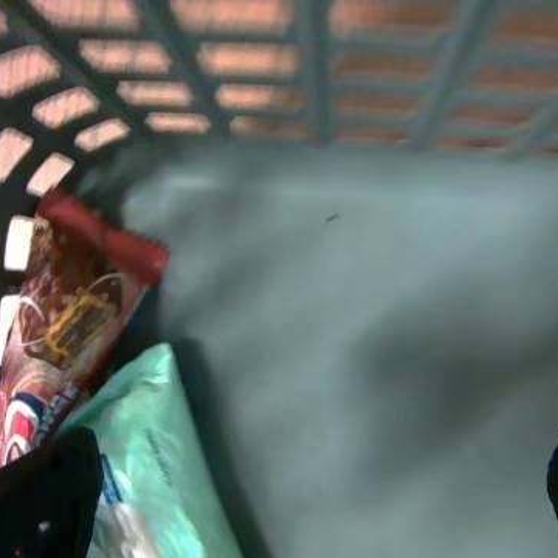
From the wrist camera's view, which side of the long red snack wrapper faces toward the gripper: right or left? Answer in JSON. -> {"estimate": "right"}
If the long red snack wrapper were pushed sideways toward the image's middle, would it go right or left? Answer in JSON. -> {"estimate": "right"}
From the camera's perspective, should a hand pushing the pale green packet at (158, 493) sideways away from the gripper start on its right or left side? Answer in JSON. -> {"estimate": "right"}
